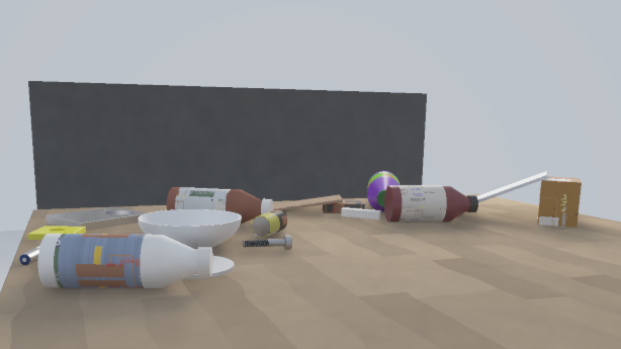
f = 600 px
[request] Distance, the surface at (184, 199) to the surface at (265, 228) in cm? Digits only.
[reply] 18
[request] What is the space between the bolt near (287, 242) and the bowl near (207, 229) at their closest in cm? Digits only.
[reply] 2
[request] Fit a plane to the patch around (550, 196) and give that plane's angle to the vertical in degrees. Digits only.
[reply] 0
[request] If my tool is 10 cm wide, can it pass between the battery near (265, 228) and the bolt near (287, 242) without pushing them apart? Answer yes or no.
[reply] no
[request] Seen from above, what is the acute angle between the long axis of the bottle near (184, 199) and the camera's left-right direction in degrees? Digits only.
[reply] 11
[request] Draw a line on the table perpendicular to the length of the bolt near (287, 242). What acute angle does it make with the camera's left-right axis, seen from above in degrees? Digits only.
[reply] 75
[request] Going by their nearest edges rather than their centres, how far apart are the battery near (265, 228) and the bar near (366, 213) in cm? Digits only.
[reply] 18
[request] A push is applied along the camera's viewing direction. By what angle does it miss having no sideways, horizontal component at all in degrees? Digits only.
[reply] 85
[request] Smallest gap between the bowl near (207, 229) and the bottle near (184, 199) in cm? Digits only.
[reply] 8
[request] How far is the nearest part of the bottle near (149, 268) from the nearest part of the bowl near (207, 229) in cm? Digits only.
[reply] 11
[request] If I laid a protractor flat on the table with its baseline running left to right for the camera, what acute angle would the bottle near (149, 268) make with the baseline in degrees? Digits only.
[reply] 3
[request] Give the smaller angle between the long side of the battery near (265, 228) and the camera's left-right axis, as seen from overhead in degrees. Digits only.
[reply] 69
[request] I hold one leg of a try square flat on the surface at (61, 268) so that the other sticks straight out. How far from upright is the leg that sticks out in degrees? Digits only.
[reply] 87
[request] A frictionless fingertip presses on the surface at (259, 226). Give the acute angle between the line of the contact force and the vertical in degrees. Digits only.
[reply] 90
